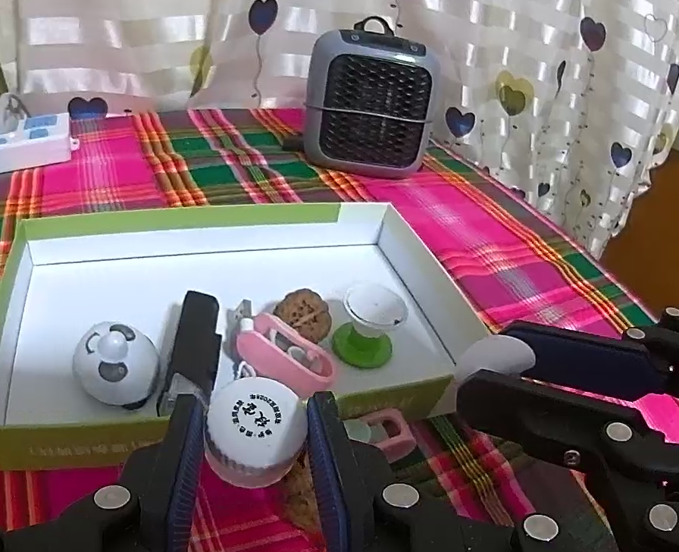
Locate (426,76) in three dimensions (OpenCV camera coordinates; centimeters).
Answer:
(8.2, -17.4, 38.1)

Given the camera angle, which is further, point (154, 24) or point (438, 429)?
point (154, 24)

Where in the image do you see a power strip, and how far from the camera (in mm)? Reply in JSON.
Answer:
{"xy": [10, 145], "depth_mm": 326}

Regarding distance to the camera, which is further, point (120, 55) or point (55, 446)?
point (120, 55)

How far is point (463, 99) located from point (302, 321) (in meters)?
0.513

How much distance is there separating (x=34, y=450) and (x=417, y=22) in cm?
61.5

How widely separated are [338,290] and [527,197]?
2.160ft

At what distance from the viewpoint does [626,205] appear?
0.858 meters

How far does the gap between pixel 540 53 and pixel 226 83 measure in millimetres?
496

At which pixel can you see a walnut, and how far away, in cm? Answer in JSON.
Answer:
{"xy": [304, 313], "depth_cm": 23.0}

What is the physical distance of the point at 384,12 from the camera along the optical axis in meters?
0.541

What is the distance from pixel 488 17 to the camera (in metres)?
0.546

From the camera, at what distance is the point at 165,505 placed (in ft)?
0.234

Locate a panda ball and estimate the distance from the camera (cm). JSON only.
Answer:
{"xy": [115, 362], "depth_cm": 18.4}

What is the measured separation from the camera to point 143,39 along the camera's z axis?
42.0cm

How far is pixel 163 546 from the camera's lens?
0.210ft

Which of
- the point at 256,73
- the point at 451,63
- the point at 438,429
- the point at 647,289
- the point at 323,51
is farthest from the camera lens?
the point at 647,289

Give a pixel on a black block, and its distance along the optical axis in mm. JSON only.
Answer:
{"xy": [193, 342], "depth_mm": 196}

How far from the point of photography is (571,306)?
0.334 meters

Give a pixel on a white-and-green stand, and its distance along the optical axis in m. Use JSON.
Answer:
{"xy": [367, 330], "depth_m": 0.234}

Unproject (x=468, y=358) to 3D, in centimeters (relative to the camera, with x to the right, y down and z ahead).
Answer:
(3.9, 2.4, 13.6)

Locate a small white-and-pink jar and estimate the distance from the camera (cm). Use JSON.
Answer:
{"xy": [255, 431], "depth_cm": 11.1}

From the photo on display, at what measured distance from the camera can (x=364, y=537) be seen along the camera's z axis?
0.071 meters
